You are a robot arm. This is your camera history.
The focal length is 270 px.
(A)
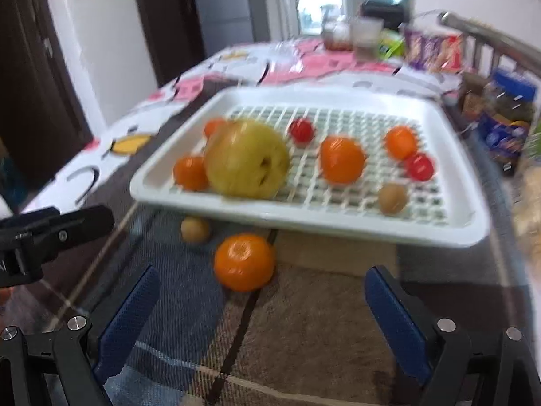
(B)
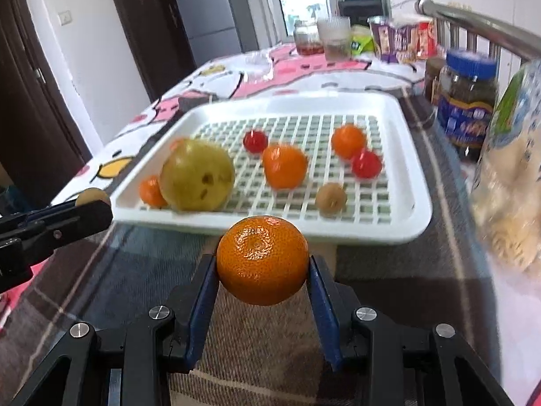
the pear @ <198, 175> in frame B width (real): 2.7 inches.
